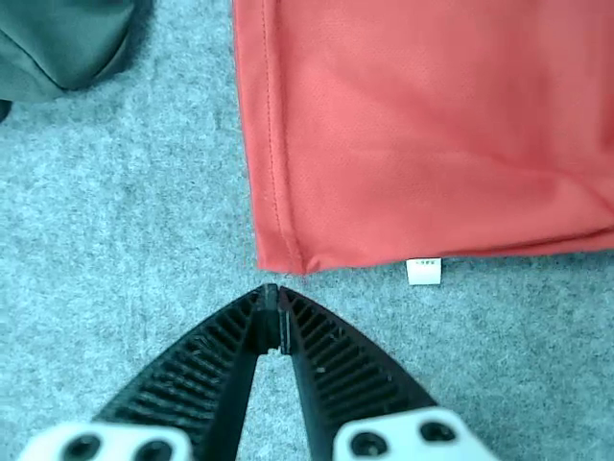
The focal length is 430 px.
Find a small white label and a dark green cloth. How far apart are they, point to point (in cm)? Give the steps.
Small white label: at (423, 272), depth: about 20.2 cm
Dark green cloth: at (66, 39), depth: about 17.7 cm
Gap in the image plane: about 18.0 cm
Depth gap = 20.2 - 17.7 = 2.5 cm
Distance = sqrt(gap in the image plane^2 + depth gap^2) = sqrt(18.0^2 + 2.5^2) = 18.2 cm
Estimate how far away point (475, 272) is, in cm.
20.3
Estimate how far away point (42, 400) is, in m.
0.22
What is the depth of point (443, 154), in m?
0.19
